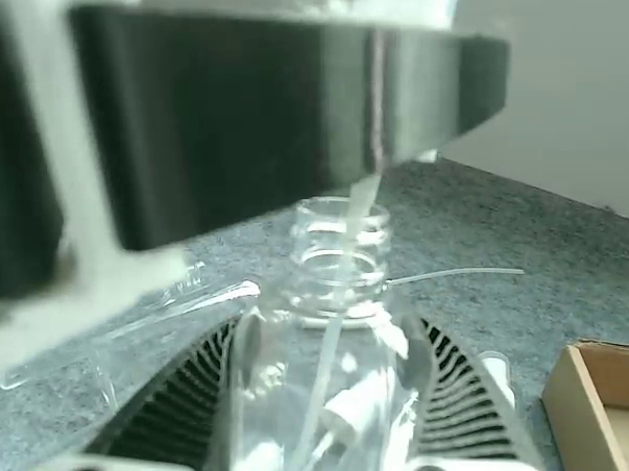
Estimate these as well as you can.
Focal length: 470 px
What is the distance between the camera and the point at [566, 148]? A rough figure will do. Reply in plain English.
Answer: The estimated depth of the point at [566, 148] from the camera is 0.41 m.
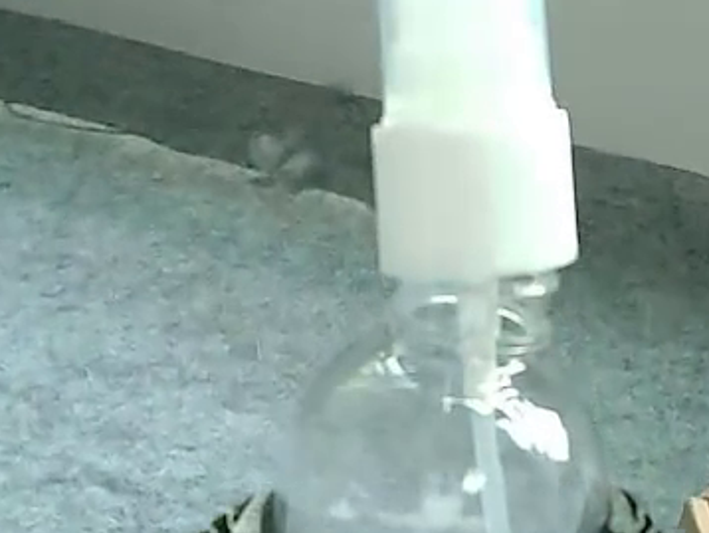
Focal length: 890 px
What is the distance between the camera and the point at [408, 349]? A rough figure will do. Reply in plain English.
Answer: The estimated depth of the point at [408, 349] from the camera is 0.10 m.
